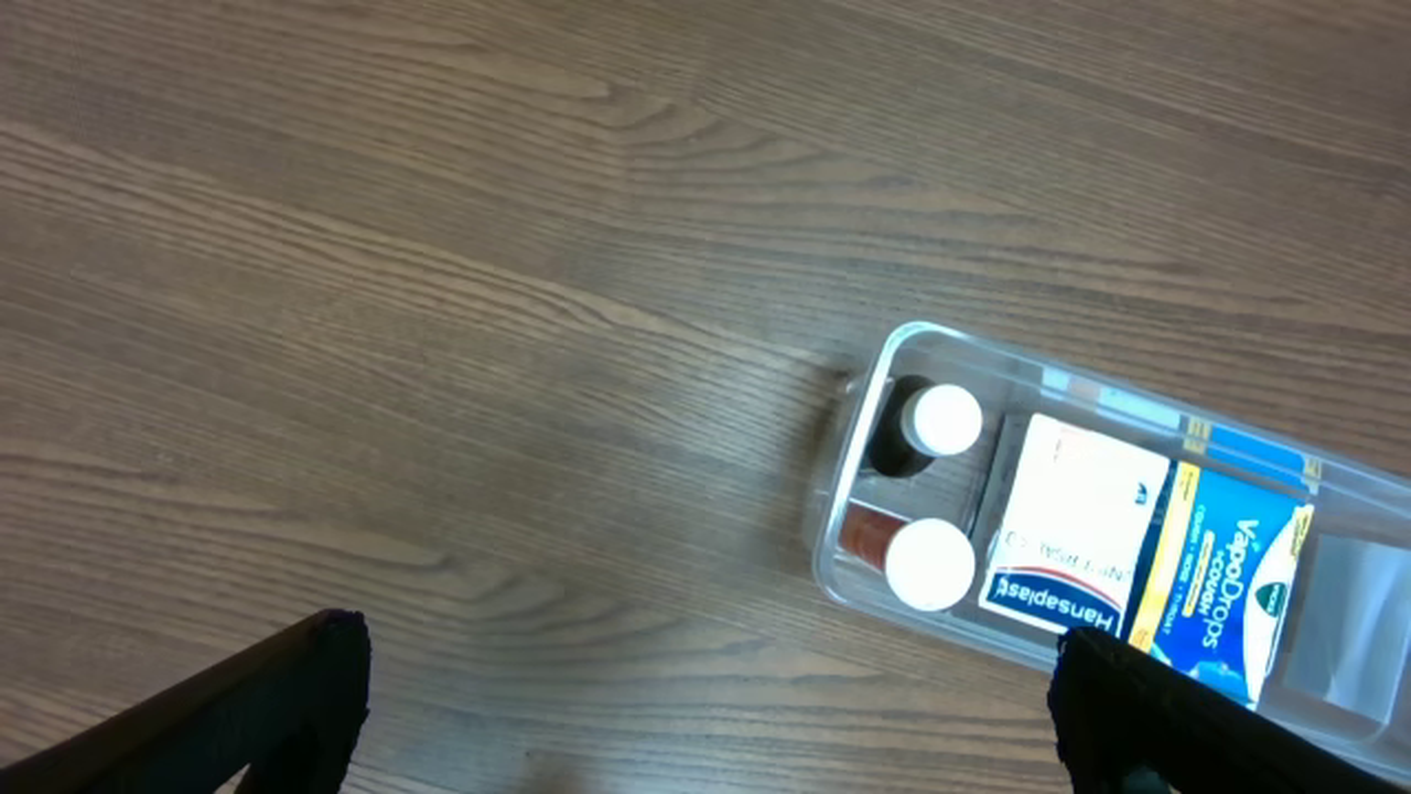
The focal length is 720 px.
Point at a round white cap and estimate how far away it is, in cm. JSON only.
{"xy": [929, 565], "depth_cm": 27.0}
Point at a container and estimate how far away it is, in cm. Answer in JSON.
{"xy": [1330, 693], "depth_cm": 37.8}
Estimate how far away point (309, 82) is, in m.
0.403
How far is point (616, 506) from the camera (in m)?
0.402
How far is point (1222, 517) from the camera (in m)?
0.386
